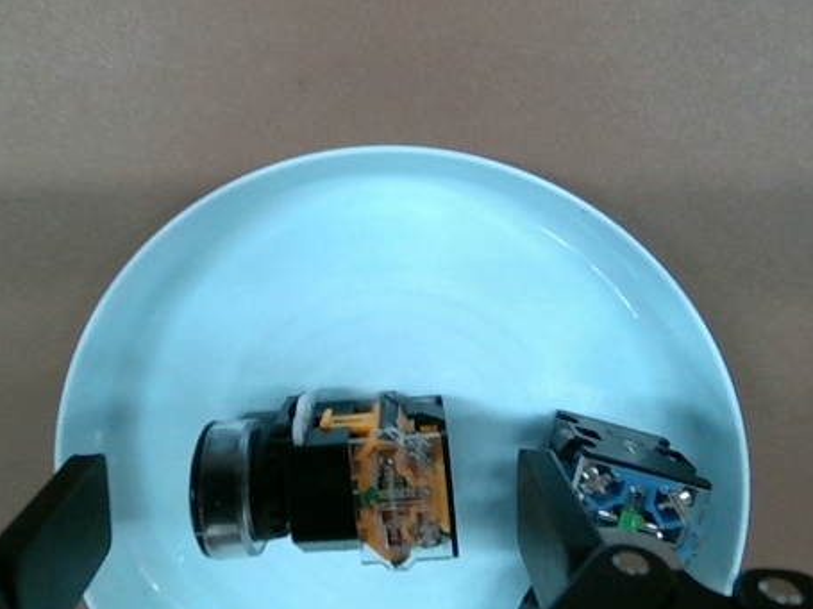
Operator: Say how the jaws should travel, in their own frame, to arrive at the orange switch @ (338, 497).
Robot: Right 0.5 cm; down 1.1 cm; forward 0.6 cm
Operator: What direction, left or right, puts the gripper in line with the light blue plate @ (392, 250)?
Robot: Right
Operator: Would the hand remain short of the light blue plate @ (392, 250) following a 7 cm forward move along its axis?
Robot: No
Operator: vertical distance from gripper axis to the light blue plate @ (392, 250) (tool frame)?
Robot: Up 4.6 cm
